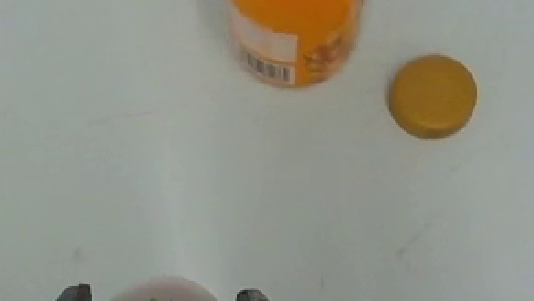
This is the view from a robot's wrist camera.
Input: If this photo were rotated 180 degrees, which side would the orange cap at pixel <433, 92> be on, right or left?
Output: Left
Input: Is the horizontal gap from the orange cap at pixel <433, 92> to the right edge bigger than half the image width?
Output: No
